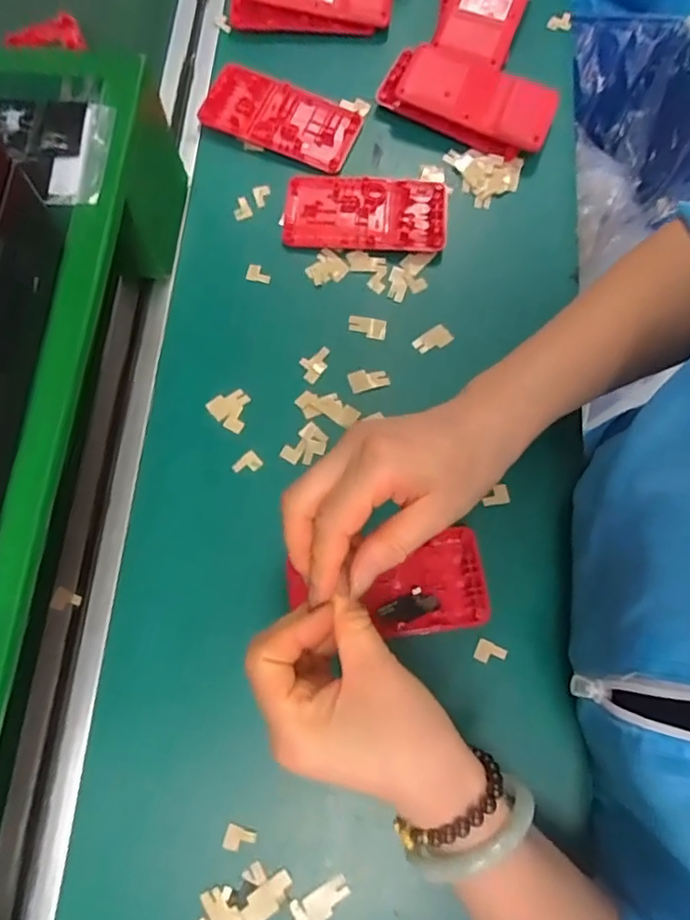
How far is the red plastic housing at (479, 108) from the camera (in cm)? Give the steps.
Endpoints: (389, 69), (548, 133)
Real size ≈ 13.8 cm
Apparent size = √((548 - 389)² + (133 - 69)²) = 171 px
Focal length ≈ 590 px
Depth = focal length · real size / apparent size = 590 · 13.8 / 171 = 47.6 cm
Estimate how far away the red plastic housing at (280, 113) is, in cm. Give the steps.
Endpoints: (208, 92), (352, 147)
Real size ≈ 12.4 cm
Apparent size = √((352 - 208)² + (147 - 92)²) = 154 px
Depth = focal length · real size / apparent size = 590 · 12.4 / 154 = 47.5 cm
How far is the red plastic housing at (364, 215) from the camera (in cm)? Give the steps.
Endpoints: (284, 211), (447, 218)
Real size ≈ 12.5 cm
Apparent size = √((447 - 284)² + (218 - 211)²) = 163 px
Depth = focal length · real size / apparent size = 590 · 12.5 / 163 = 45.2 cm
